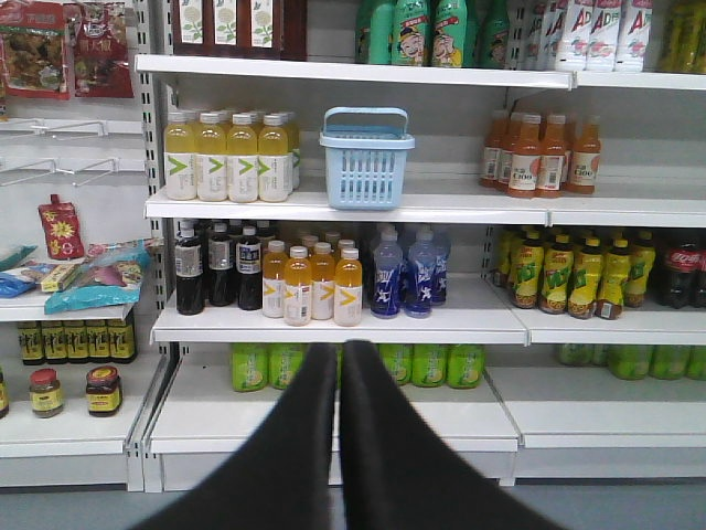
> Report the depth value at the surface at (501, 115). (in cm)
Looks like 141 cm.
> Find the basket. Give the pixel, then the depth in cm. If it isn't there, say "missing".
(366, 178), 113 cm
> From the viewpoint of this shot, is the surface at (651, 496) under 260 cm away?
yep
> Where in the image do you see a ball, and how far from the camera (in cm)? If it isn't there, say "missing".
missing
